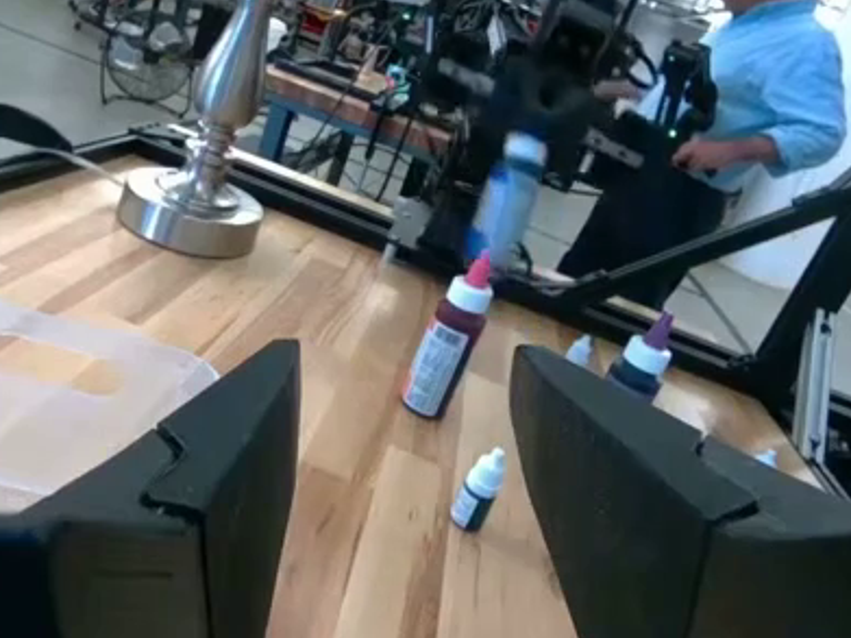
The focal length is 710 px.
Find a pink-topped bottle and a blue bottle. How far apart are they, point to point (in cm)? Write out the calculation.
Pink-topped bottle: pixel (460, 319), depth ~ 46.3 cm
Blue bottle: pixel (512, 186), depth ~ 49.3 cm
Gap across the image ~ 9.9 cm
Depth gap = 49.3 - 46.3 = 3.0 cm
Total distance = sqrt(gap across the image**2 + depth gap**2) = sqrt(9.9**2 + 3.0**2) = 10.3 cm
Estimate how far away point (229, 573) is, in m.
0.064
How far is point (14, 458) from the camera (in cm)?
32.8
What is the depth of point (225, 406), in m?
0.081
